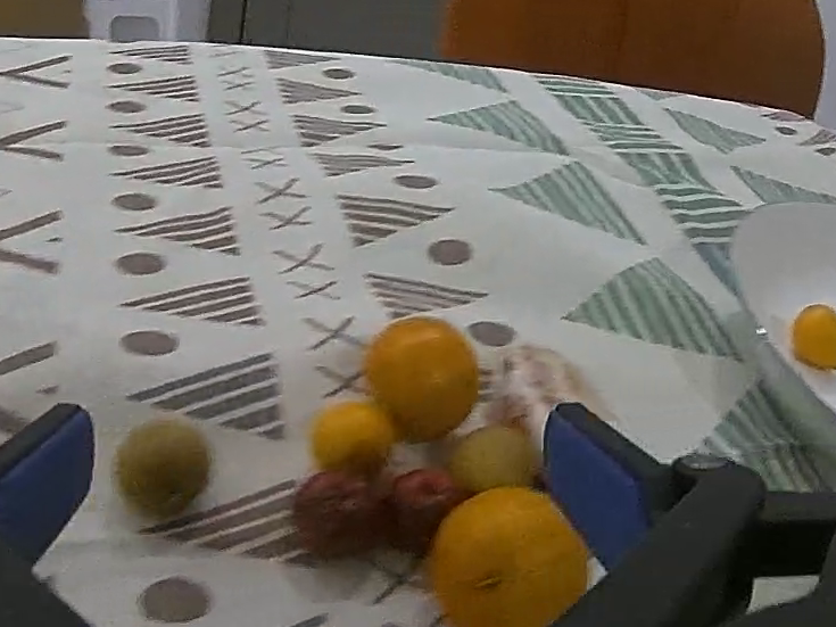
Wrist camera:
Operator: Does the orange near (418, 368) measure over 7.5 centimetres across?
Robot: No
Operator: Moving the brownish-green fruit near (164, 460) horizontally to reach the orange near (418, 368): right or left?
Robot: Right
